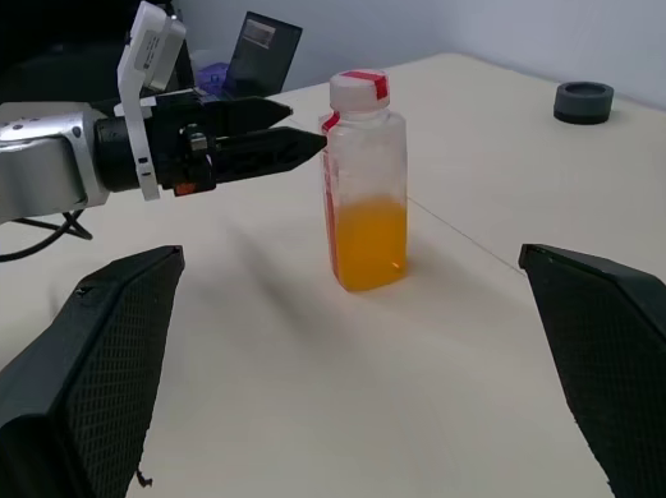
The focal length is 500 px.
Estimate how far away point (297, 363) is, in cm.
33.6
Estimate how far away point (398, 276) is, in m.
0.39
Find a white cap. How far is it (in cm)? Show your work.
Pixel: (357, 91)
Edges: (330, 92), (388, 89)
Size in the image = √((388 − 330)² + (92 − 89)²) = 58 px
Physical size ≈ 3.8 cm
Depth = focal length × physical size / size in the image = 500 × 3.8 / 58 = 32.8 cm
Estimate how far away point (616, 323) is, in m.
0.07
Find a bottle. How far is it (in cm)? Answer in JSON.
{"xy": [366, 152], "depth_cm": 32.6}
